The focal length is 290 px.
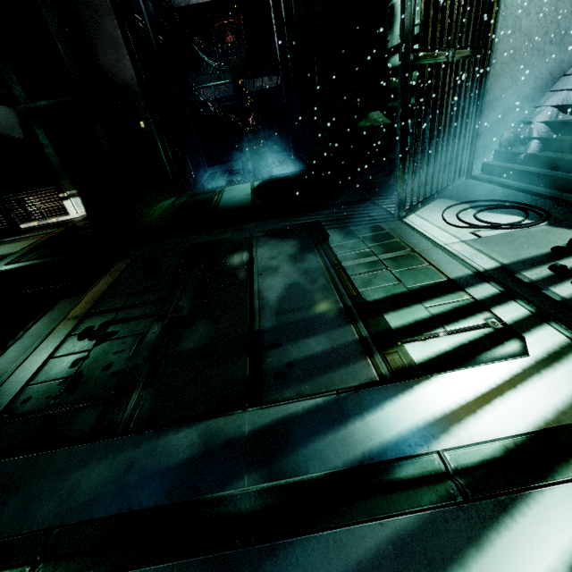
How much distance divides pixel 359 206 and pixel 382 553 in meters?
3.69

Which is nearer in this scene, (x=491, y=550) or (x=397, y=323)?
(x=491, y=550)

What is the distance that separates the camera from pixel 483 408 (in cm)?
128

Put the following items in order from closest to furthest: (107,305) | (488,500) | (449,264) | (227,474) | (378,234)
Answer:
(488,500), (227,474), (449,264), (107,305), (378,234)

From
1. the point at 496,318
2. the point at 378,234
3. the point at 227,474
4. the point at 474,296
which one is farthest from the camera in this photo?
the point at 378,234

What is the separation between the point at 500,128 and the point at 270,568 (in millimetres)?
5253

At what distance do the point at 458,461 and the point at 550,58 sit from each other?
16.6ft

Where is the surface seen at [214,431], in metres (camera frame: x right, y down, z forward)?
(-0.35, 0.71, 1.40)

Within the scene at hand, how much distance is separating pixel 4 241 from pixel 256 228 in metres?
6.28

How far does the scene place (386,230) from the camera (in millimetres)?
3139

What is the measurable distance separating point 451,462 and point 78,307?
10.5 ft

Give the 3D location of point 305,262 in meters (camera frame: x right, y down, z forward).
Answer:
(0.19, -0.23, 2.78)

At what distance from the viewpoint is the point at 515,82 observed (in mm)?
3680

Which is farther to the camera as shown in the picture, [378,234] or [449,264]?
[378,234]

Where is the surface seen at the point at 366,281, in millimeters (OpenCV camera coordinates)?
(659, -40, 2330)

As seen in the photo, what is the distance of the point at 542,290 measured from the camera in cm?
188

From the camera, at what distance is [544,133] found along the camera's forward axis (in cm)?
355

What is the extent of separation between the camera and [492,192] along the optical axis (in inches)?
141

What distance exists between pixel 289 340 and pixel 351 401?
0.58 meters

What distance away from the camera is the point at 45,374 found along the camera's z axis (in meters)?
1.99

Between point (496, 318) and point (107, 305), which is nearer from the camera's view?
point (496, 318)

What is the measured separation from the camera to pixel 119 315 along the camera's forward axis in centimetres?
253

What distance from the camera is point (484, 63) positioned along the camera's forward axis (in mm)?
3533
